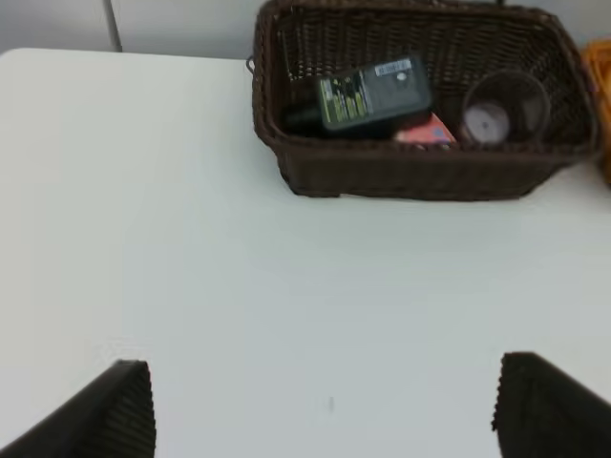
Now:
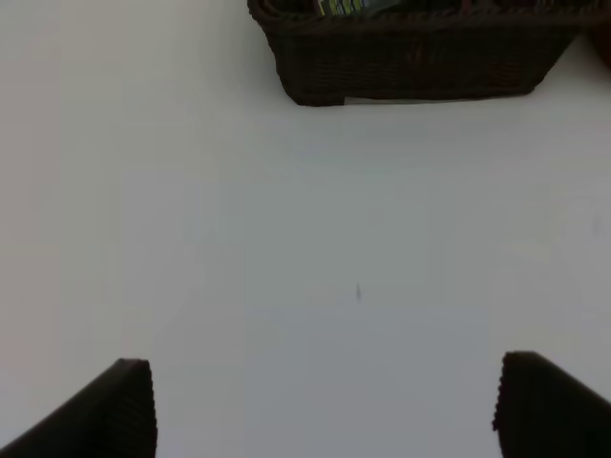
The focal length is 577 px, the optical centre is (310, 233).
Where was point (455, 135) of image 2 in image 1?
[443, 242]
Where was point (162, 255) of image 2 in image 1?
[154, 356]
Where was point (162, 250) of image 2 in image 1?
[154, 351]
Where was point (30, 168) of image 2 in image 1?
[33, 250]
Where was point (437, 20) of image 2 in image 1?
[434, 153]
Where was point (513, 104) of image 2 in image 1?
[502, 210]
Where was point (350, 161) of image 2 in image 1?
[340, 263]
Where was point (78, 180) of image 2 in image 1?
[79, 267]
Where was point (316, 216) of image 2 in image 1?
[302, 322]
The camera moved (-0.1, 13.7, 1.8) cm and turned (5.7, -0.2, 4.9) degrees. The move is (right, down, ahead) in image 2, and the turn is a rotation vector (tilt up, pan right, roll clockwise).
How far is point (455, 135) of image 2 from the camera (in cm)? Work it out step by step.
Same point in image 1: (443, 242)
Lens distortion: small
With the camera's turn undone = (443, 242) rotated by (-5.7, 0.2, -4.9) degrees = (449, 288)
Disparity in y = 288 - 135 = 153 px
Pixels from centre = 288 - 233 = 55 px
Depth = (focal length × move down - pixels from centre × move ahead) / disparity = (577 × 13.7 - 55 × 1.8) / 153 = (7904.9 - 99) / 153 = 7805.9 / 153 = 51.0 cm
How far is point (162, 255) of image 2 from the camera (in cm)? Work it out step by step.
Same point in image 1: (154, 356)
Lens distortion: small
With the camera's turn undone = (154, 356) rotated by (-5.7, 0.2, -4.9) degrees = (166, 431)
Disparity in y = 431 - 255 = 176 px
Pixels from centre = 431 - 233 = 198 px
Depth = (focal length × move down - pixels from centre × move ahead) / disparity = (577 × 13.7 - 198 × 1.8) / 176 = (7904.9 - 356.4) / 176 = 7548.5 / 176 = 42.9 cm
